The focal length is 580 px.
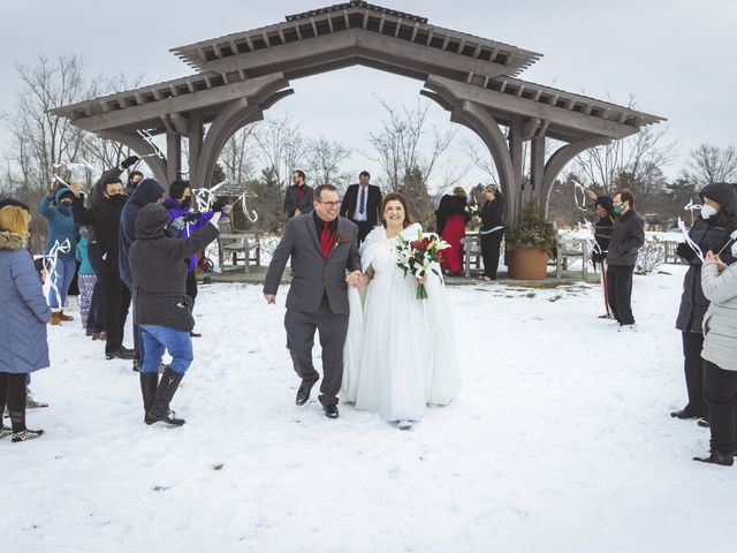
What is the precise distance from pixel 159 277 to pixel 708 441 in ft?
14.6

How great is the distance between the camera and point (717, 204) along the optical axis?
4.28 metres

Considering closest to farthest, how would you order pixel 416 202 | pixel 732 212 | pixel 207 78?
pixel 732 212 < pixel 207 78 < pixel 416 202

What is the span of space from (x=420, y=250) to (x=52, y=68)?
3077cm

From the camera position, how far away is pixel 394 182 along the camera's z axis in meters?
19.2

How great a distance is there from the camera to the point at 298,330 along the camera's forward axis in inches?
201

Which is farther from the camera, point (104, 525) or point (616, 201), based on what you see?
point (616, 201)

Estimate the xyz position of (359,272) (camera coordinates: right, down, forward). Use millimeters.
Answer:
(-75, -35, 5043)

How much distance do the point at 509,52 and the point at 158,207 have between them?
9009mm

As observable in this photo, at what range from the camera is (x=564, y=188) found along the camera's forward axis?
3994 cm

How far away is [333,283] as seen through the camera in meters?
5.03

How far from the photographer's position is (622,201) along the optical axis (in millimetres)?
7895

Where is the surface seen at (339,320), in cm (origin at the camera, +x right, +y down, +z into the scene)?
(-26, 39, 509)

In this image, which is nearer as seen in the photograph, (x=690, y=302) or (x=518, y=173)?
(x=690, y=302)

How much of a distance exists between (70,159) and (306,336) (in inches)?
1023

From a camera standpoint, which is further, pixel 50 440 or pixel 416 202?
pixel 416 202

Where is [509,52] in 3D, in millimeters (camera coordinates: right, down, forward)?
(2748, -4364, 11383)

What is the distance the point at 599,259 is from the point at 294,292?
591 centimetres

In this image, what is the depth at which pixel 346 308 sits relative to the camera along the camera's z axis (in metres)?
5.08

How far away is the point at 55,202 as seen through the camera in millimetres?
8023

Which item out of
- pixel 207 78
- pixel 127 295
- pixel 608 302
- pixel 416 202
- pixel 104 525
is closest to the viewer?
pixel 104 525

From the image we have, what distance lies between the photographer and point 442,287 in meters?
5.22

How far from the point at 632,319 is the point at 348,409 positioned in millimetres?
5058
